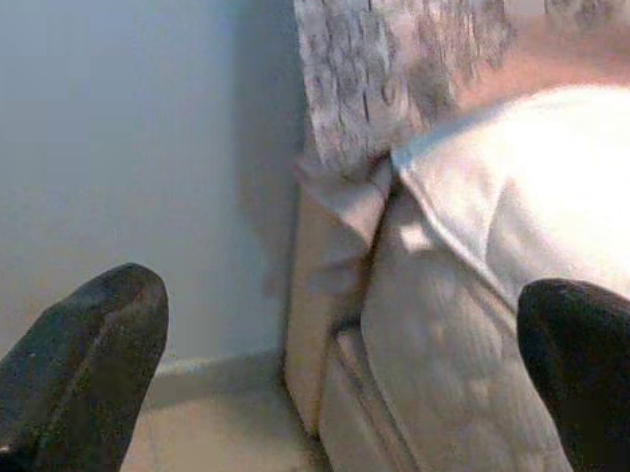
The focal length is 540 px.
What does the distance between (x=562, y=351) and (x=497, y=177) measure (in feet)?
1.279

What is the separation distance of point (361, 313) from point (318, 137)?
0.819ft

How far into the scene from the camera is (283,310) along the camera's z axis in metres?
0.888

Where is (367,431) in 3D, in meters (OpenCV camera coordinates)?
(0.066, 0.245, 0.680)

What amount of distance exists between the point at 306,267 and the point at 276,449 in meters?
0.330

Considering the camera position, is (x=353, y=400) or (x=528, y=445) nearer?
(x=528, y=445)

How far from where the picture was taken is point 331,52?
476 millimetres

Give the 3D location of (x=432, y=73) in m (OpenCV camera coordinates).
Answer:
(0.108, -0.150, 0.510)

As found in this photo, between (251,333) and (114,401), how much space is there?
835 mm

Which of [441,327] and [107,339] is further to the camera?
[441,327]

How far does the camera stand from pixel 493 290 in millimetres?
431

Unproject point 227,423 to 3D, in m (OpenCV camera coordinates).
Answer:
(-0.145, 0.307, 0.886)

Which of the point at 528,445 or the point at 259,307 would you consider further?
the point at 259,307

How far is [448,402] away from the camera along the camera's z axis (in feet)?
1.605

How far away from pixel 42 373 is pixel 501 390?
0.414 m

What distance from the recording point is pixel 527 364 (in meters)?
0.103

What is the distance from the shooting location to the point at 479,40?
1.786 feet

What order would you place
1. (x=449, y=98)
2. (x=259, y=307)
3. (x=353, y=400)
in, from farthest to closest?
(x=259, y=307) → (x=353, y=400) → (x=449, y=98)

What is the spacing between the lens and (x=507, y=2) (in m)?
0.554

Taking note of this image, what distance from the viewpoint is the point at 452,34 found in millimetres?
522

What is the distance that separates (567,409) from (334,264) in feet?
1.761

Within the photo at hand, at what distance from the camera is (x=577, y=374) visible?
0.085m

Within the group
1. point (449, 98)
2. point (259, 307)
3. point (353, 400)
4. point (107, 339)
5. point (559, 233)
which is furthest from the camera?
point (259, 307)
